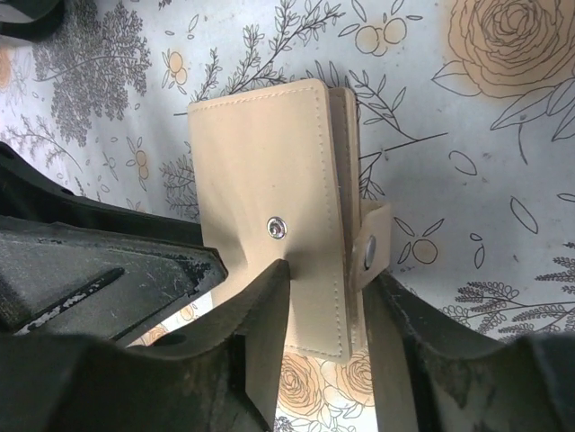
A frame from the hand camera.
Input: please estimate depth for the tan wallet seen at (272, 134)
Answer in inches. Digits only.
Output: 5.4
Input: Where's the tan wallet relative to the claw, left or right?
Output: left
